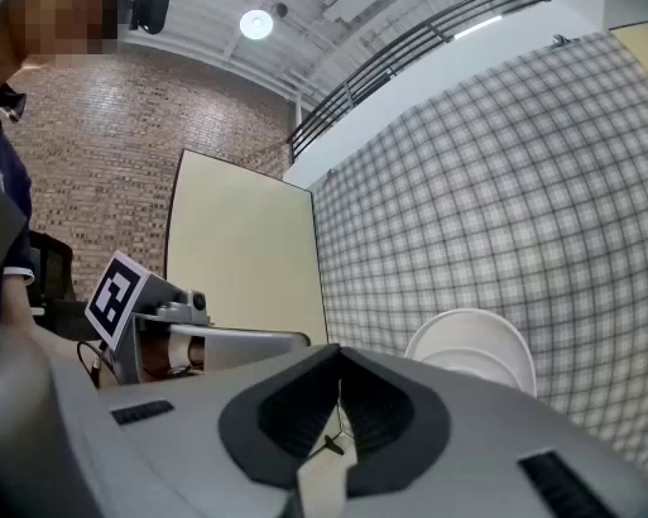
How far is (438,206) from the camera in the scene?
60.3 cm

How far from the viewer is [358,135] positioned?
5.289ft

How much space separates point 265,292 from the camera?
1.002 metres

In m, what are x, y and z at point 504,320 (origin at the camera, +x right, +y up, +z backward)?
(0.404, -0.143, -0.317)

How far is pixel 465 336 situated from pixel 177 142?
118.46 inches

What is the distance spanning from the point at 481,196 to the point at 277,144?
3.168m

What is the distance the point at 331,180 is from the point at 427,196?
676 mm

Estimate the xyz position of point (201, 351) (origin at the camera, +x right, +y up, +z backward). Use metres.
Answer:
(-0.082, -0.062, -0.109)

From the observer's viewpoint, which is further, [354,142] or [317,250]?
[354,142]

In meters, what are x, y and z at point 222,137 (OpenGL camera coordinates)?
(-1.420, 1.670, -2.203)

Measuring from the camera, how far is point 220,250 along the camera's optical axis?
2.877 ft

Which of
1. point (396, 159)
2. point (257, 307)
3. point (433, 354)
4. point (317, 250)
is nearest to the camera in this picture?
point (433, 354)

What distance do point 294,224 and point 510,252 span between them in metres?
1.099

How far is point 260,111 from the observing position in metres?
2.670

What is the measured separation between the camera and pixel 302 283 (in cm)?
116.8

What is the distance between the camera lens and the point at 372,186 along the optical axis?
0.871 meters

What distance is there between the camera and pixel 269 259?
105.1cm

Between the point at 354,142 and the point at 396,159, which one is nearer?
the point at 396,159

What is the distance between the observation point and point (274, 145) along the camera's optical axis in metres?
2.787

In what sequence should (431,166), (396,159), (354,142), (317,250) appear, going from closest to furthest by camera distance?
(431,166), (396,159), (317,250), (354,142)

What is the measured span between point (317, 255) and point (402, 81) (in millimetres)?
1653

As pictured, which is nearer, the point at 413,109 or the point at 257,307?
the point at 413,109

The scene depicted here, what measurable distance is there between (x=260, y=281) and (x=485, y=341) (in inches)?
38.06
